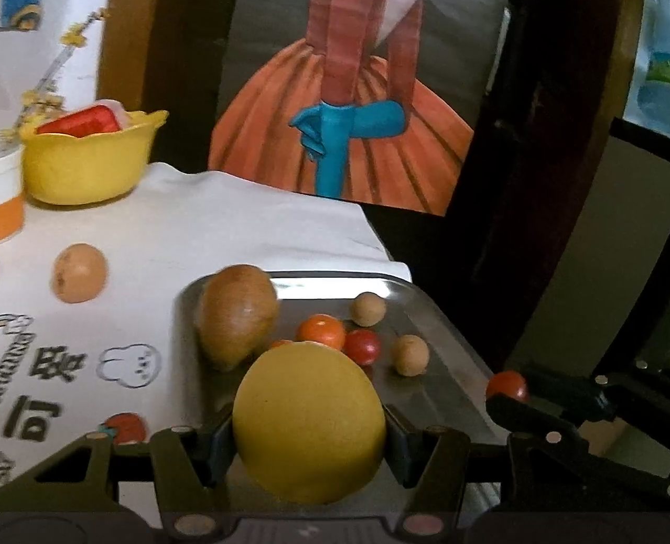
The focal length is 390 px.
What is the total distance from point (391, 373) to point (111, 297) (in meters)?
0.218

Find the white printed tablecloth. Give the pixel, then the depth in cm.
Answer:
(44, 374), 18.3 cm

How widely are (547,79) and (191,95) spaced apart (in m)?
0.823

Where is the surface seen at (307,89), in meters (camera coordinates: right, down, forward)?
(-0.052, -0.386, 0.754)

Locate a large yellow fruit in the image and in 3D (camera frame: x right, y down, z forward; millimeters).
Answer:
[309, 421], at (-8, 45, 110)

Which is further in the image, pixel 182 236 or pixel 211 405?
pixel 182 236

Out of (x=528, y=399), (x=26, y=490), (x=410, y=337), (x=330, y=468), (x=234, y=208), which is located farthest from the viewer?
(x=234, y=208)

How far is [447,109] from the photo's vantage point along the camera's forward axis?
0.840 meters

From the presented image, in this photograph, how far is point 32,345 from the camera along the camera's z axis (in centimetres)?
19.8

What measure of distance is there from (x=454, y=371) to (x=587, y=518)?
226mm

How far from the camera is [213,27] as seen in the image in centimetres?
63.9

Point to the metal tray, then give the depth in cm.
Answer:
(442, 321), 31.0 cm

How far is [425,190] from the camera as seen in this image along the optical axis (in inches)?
36.99

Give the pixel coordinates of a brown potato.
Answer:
(236, 313)

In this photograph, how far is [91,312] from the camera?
0.245 m

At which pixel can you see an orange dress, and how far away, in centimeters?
(379, 166), 88.0 centimeters

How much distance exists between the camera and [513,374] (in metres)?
0.184

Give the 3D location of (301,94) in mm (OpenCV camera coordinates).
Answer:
(-65, -376, 756)

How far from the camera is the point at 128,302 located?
266 mm

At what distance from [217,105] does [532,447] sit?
0.805m

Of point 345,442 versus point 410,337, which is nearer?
point 345,442

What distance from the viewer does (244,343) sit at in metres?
0.220

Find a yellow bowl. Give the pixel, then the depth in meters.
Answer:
[88, 161], 0.347 meters
